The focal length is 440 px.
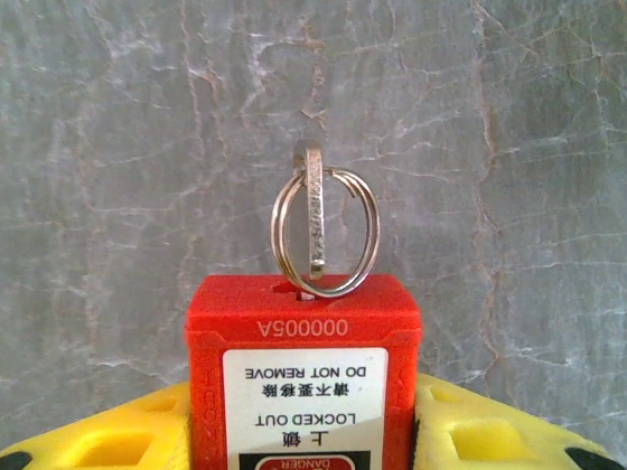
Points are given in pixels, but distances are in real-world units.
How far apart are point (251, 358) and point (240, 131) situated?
0.448ft

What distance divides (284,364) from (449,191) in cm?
11.8

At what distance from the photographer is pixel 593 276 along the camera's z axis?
0.15m

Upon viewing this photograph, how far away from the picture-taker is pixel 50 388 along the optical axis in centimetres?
20.3

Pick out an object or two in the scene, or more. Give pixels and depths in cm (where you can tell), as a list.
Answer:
- red block-shaped padlock (303, 342): 7.1 cm
- round steel ring (364, 242)
- flat metal key (314, 219): 7.3 cm

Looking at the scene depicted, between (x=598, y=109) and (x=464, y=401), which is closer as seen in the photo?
(x=464, y=401)

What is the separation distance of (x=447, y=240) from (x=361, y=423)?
106mm

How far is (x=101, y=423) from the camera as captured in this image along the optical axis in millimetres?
72

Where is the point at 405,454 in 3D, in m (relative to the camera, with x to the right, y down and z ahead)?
(0.016, 0.038, 0.076)

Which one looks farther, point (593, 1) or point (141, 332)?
point (141, 332)

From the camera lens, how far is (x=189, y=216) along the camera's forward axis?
0.19 meters

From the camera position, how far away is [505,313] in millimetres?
161

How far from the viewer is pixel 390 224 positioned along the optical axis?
0.17m

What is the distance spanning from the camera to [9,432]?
0.678 ft

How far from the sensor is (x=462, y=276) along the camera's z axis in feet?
0.54

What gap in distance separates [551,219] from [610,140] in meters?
0.03

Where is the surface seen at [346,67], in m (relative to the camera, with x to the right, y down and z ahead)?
(0.013, -0.069, 0.181)
